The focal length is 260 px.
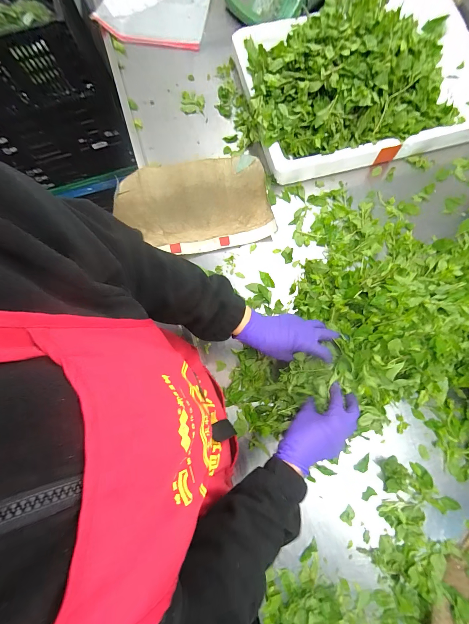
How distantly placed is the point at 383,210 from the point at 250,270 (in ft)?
1.20

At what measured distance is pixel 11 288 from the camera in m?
0.17

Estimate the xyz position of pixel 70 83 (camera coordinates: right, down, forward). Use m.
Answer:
(-0.506, -0.709, 0.909)

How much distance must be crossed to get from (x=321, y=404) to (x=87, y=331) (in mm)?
378

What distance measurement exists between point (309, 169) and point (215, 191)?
0.751ft

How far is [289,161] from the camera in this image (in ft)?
2.07

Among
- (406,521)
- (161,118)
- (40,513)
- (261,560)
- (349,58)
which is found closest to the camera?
(40,513)

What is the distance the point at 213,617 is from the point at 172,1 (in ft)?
4.33

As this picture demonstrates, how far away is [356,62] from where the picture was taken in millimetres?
569

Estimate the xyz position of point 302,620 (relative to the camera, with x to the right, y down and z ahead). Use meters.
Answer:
(0.119, 0.535, 0.404)

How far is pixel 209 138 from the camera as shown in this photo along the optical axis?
0.73m

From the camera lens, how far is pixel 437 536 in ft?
1.43

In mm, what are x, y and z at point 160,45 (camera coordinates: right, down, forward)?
(-198, -739, 801)

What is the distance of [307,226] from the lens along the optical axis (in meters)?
0.63

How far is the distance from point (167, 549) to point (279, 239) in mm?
589

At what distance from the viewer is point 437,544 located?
430 millimetres

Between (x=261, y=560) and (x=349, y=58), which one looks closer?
(x=261, y=560)

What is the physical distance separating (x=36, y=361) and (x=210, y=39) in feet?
3.55

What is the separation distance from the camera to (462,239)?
58.4 cm

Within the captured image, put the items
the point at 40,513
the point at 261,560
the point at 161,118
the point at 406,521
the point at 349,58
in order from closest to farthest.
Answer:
the point at 40,513 → the point at 261,560 → the point at 406,521 → the point at 349,58 → the point at 161,118

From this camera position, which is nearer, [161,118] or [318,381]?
[318,381]

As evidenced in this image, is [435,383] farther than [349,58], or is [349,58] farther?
[349,58]

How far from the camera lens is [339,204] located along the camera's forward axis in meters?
0.64
